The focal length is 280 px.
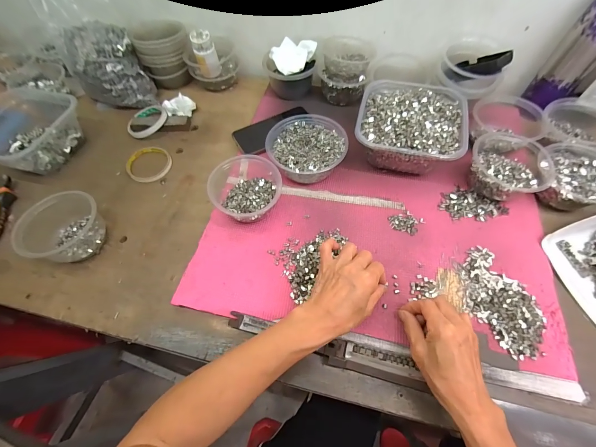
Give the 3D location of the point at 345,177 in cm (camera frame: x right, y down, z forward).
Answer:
(8.6, -8.2, 50.5)

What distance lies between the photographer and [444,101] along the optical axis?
488mm

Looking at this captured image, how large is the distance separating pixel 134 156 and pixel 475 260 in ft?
2.07

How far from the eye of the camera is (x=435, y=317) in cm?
31.7

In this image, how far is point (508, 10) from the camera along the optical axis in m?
0.48

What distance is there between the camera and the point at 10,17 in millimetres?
739

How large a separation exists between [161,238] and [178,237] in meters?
0.03

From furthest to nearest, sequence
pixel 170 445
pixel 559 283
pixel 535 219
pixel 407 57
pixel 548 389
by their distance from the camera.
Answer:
pixel 407 57, pixel 535 219, pixel 559 283, pixel 548 389, pixel 170 445

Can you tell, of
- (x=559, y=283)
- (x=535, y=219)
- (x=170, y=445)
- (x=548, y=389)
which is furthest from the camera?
(x=535, y=219)

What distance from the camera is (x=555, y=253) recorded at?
1.358 feet

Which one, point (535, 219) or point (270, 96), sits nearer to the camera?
point (535, 219)

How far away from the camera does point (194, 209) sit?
0.50m

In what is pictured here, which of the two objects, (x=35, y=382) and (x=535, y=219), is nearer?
(x=535, y=219)

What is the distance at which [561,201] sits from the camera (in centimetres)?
43.9

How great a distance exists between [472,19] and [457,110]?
0.573 ft

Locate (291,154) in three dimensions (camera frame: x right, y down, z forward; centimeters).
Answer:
(-1.0, -11.6, 47.1)

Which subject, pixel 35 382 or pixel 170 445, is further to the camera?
pixel 35 382

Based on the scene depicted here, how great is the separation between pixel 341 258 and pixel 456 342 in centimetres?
15.2

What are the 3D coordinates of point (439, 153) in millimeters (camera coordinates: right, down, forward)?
(216, -107, 427)

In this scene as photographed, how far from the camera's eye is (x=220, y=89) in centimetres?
65.3

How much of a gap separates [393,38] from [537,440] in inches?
26.21

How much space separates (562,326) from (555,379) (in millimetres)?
71

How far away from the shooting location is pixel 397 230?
17.48 inches
